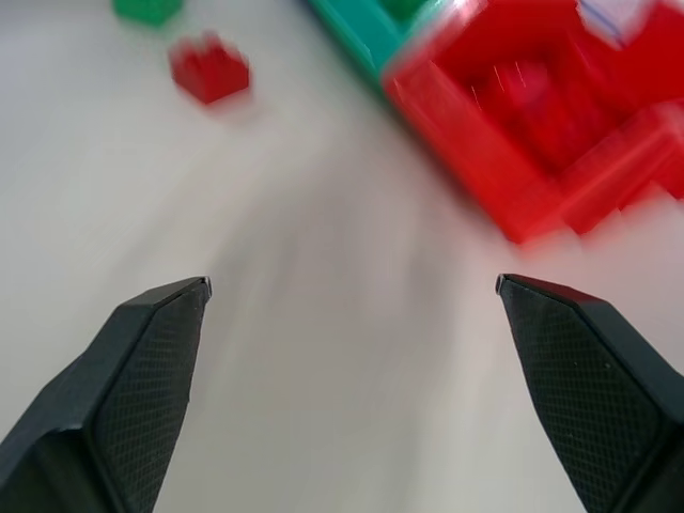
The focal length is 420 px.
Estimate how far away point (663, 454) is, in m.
0.056
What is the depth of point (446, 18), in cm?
21.6
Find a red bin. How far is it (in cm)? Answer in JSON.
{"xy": [513, 159], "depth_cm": 19.1}
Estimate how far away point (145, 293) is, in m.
0.085
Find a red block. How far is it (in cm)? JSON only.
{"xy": [208, 70], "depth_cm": 22.1}
